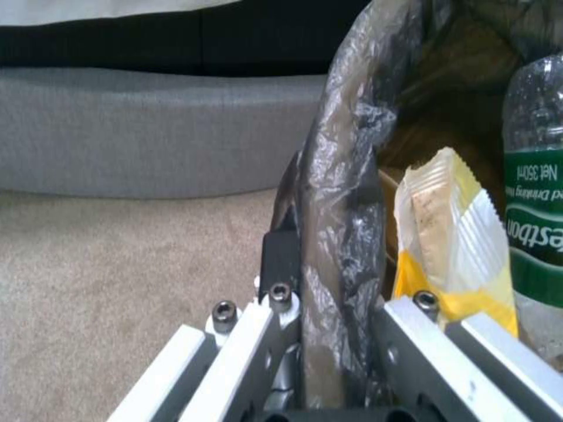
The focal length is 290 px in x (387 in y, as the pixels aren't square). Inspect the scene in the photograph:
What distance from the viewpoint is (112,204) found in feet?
1.83

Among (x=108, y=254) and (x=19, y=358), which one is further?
(x=108, y=254)

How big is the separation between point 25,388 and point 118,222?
231 millimetres

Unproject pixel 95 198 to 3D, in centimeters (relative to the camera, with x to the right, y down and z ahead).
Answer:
(-36.3, -2.2, 55.6)

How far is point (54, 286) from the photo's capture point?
460 millimetres

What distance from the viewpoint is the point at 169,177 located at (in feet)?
1.79

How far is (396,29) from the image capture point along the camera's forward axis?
0.13 meters

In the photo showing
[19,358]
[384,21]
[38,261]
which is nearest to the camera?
[384,21]

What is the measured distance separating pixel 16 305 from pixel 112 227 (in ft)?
0.53

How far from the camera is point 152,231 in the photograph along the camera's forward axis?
0.54m

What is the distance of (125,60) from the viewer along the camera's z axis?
447mm

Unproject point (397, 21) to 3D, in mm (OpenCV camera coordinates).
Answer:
(53, -65, 128)

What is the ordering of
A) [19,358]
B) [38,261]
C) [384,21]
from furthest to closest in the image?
[38,261], [19,358], [384,21]

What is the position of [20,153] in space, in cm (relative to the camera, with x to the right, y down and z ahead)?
(-44.2, -7.6, 48.0)

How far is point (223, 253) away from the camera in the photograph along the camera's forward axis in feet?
1.79

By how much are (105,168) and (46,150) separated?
0.09 m

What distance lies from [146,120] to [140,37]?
0.314ft

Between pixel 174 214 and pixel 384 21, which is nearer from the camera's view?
pixel 384 21

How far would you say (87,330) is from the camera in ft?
1.43

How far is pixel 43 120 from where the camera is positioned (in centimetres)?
45.0

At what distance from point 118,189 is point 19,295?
0.637 ft

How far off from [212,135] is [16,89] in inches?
11.34

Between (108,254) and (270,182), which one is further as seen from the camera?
(270,182)
